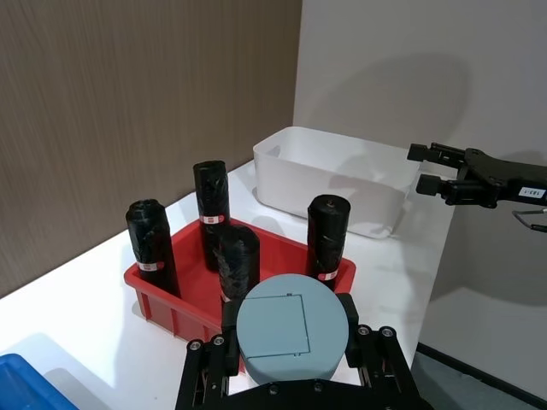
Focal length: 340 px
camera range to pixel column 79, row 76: 18.1 inches
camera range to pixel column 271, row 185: 25.7 inches
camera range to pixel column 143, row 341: 15.9 inches
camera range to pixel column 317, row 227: 14.8 inches
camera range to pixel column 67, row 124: 18.3 inches
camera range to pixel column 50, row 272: 19.7 inches
